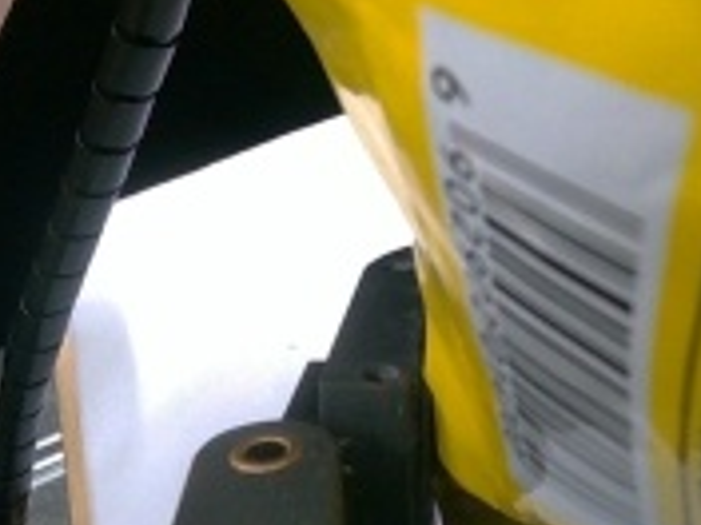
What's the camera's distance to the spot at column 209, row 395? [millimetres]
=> The camera is 287 millimetres from the spot at column 209, row 395.
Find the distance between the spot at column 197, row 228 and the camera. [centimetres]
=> It's about 35.7 centimetres away.
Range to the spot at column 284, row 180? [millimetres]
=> 365 millimetres.
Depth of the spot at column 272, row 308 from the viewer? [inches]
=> 12.2 inches from the camera.
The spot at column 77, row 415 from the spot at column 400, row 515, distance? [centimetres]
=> approx 23.8 centimetres
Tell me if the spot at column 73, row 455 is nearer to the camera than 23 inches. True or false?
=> True.
